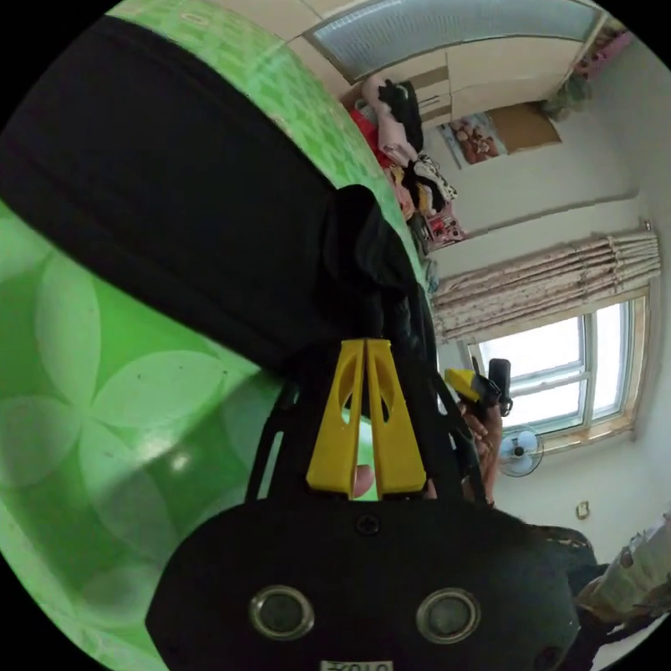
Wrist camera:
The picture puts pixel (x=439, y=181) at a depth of 132 cm.
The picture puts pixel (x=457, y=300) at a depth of 170 cm.
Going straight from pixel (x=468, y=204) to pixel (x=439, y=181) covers 51 cm.
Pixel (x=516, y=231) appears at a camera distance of 143 cm.
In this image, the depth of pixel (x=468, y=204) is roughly 162 cm.
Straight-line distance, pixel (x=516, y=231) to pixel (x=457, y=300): 80 cm.
